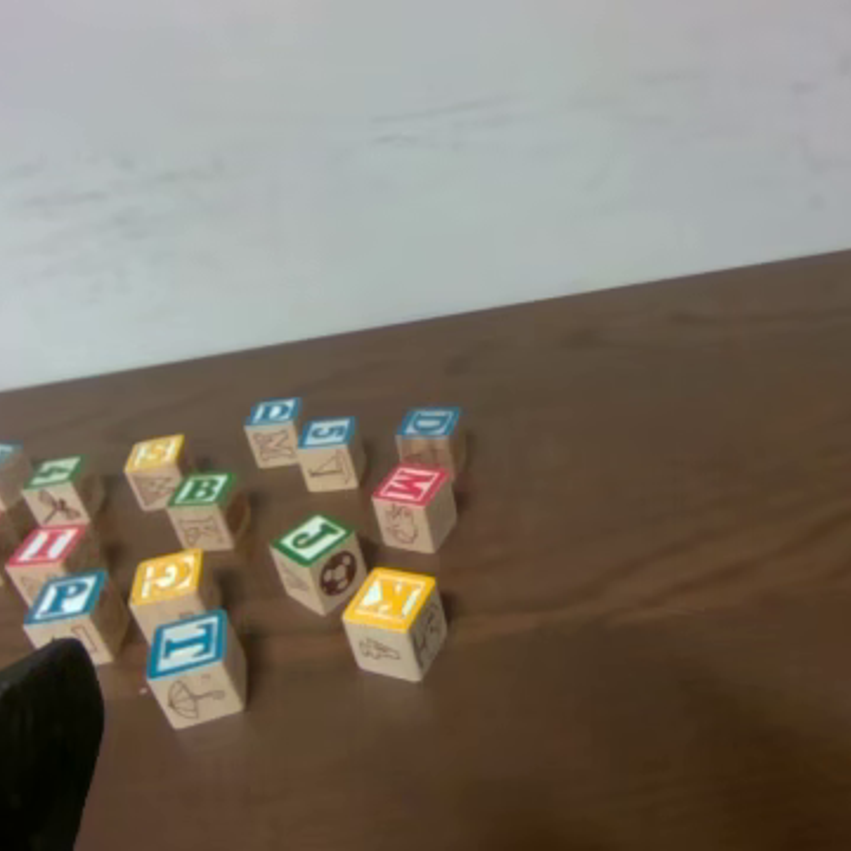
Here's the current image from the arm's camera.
Prompt: If the block at (x=395, y=615) were mistakenly moved to exactly where the yellow-faced cube at (x=176, y=589) is, would it shift to the right or left?
Response: left

Prompt: Someone behind the camera has a finger on the yellow-faced cube at (x=176, y=589). Should I tell them to slide it right or left to reach the block at (x=395, y=615)?
Response: right

